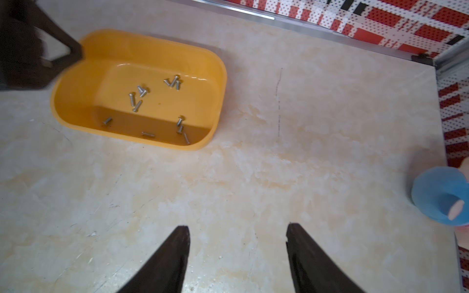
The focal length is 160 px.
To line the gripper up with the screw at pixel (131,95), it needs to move 198 mm left.
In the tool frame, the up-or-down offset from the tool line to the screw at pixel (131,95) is 28 mm up.
